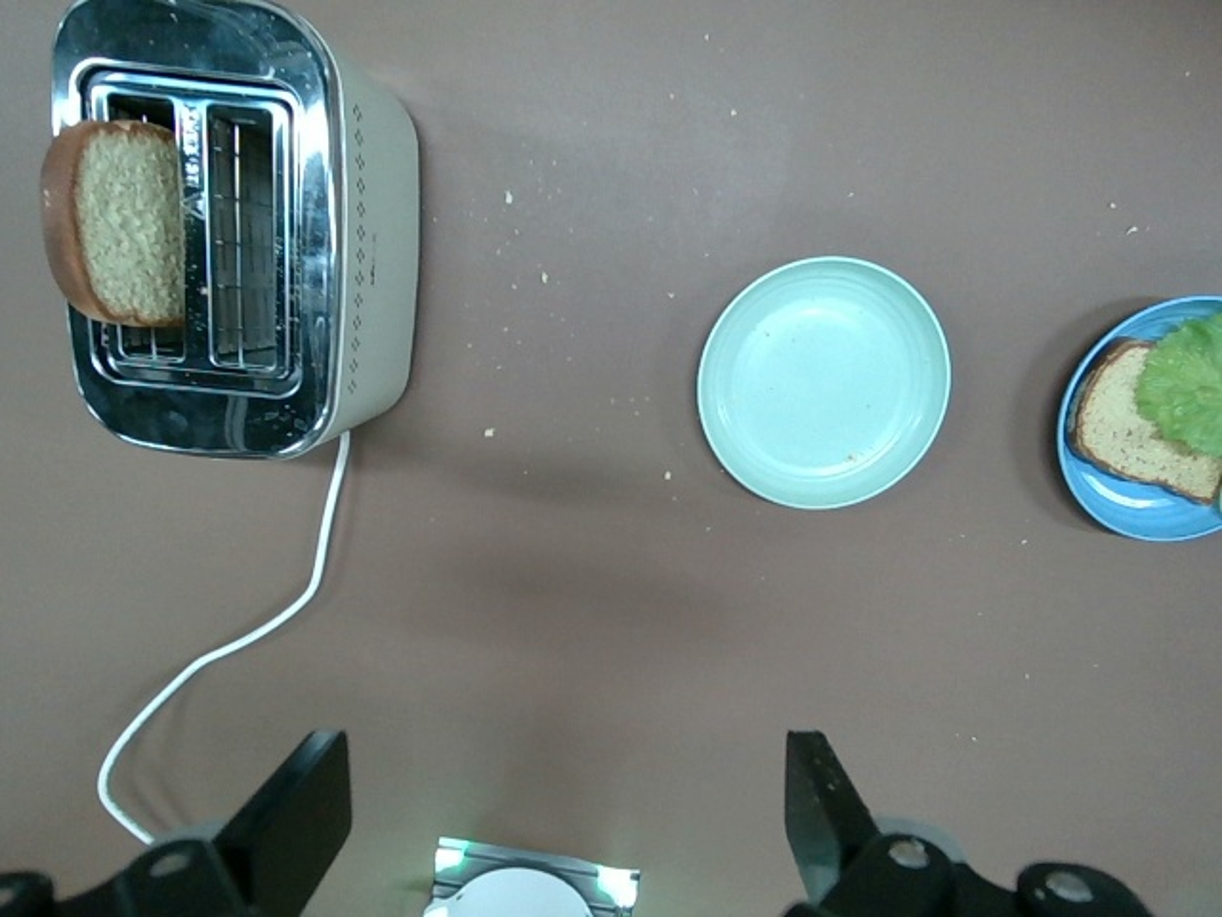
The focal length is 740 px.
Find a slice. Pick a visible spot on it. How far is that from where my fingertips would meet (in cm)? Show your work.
Where the fingertips would meet: pixel (570, 746), depth ≈ 16.4 cm
Slice: pixel (111, 186), depth ≈ 37.3 cm
Ahead = object depth - fingertip depth = 37.3 - 16.4 = 20.9 cm
Right of the fingertips ≈ -24.7 cm
Down from the fingertips ≈ -20.5 cm
Distance = √(ahead² + right² + down²) = √(20.9² + (-24.7)² + (-20.5)²) = 38.3 cm
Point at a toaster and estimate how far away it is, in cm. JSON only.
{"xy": [298, 153], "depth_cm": 39.1}
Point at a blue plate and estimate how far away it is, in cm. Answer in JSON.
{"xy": [1138, 511], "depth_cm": 60.5}
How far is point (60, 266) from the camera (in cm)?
36.1
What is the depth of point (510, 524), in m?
0.63
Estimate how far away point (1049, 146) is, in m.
0.56
